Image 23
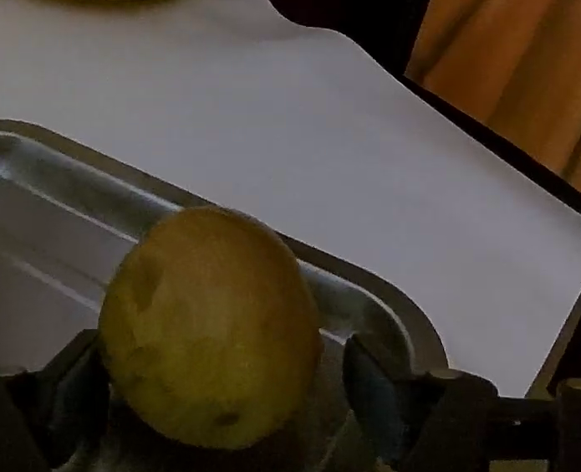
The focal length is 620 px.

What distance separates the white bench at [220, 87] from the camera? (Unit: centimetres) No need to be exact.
Approximately 33 centimetres
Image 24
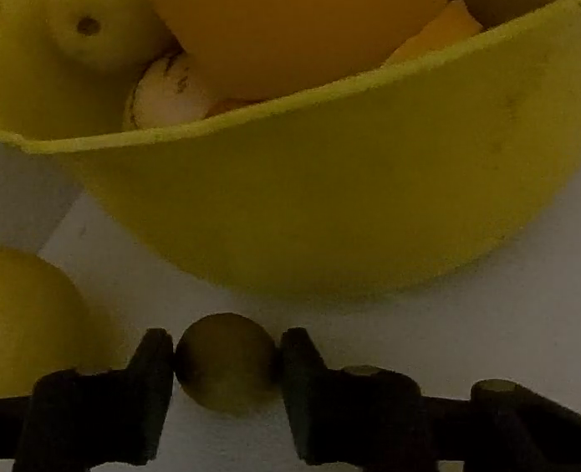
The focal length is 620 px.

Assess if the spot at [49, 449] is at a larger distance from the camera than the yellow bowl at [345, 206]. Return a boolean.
False
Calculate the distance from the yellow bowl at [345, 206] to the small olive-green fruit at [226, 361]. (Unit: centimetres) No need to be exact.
Approximately 5 centimetres
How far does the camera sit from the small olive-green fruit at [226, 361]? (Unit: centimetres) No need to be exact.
Approximately 14 centimetres
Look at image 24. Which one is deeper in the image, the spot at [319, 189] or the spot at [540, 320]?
The spot at [540, 320]
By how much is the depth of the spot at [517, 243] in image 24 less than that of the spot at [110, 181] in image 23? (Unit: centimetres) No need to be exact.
4 centimetres
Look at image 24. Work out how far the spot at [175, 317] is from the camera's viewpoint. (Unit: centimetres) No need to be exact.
Approximately 19 centimetres
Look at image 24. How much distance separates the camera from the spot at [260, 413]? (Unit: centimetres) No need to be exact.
Approximately 16 centimetres
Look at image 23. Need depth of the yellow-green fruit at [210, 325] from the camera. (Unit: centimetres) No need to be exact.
Approximately 11 centimetres
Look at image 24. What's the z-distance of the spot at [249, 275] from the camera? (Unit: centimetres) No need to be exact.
Approximately 15 centimetres
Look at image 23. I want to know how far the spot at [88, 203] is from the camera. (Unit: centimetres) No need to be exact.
Approximately 22 centimetres
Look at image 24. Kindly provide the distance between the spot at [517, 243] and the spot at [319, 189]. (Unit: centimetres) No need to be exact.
Approximately 9 centimetres
